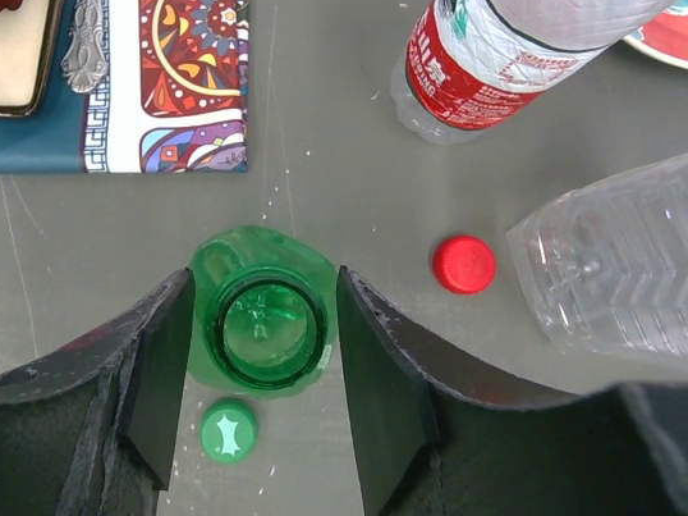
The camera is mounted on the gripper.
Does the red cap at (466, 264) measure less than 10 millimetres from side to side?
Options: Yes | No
No
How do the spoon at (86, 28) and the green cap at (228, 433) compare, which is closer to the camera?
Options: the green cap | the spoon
the green cap
